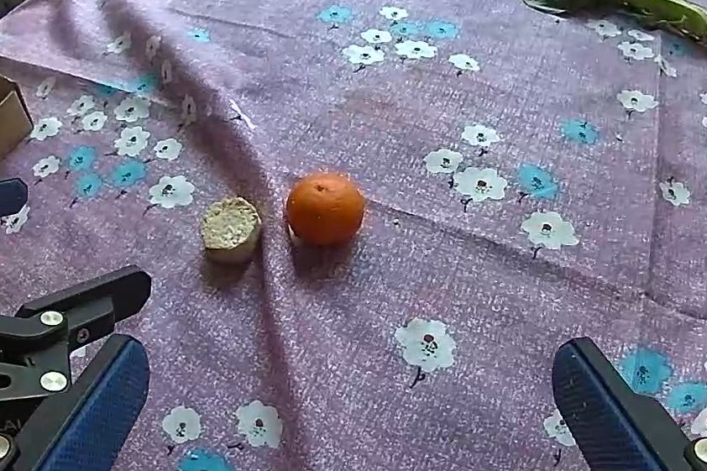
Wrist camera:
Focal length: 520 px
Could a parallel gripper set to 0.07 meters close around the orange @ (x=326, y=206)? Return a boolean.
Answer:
true
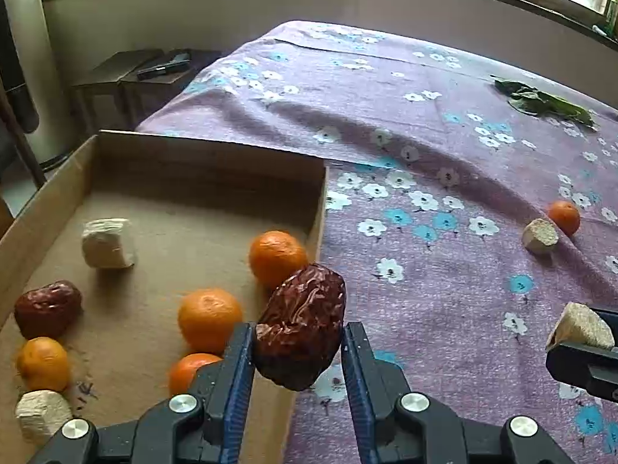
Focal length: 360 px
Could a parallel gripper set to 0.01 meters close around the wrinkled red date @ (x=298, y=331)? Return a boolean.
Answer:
false
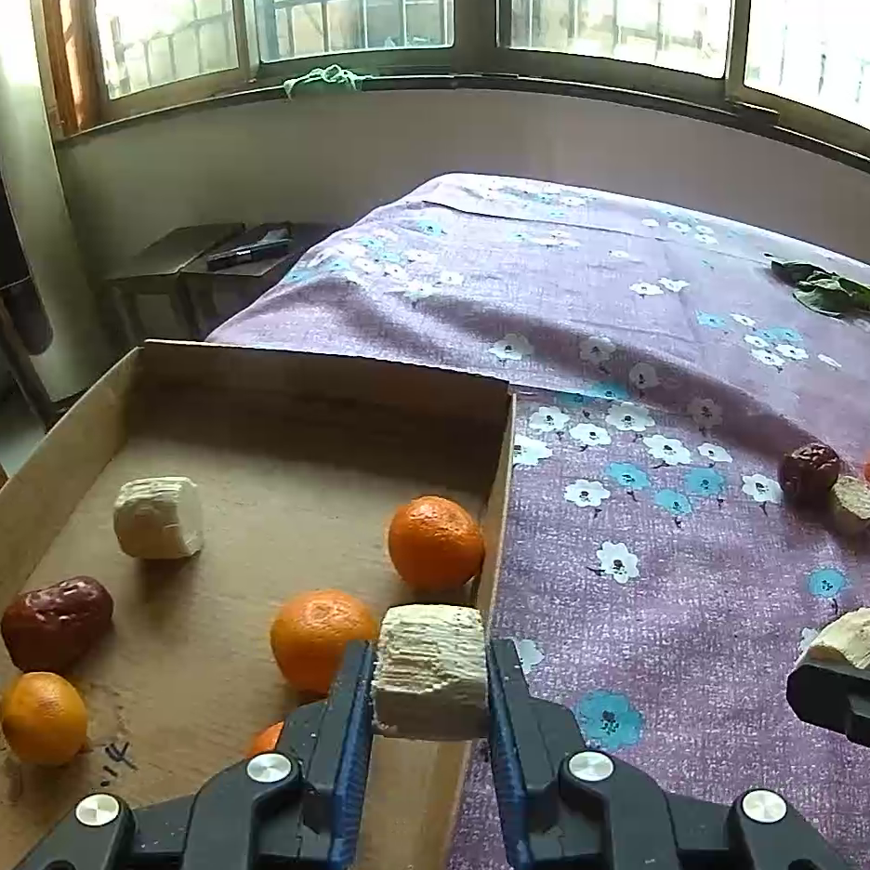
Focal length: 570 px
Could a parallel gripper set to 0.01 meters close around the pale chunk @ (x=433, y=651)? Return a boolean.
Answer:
false
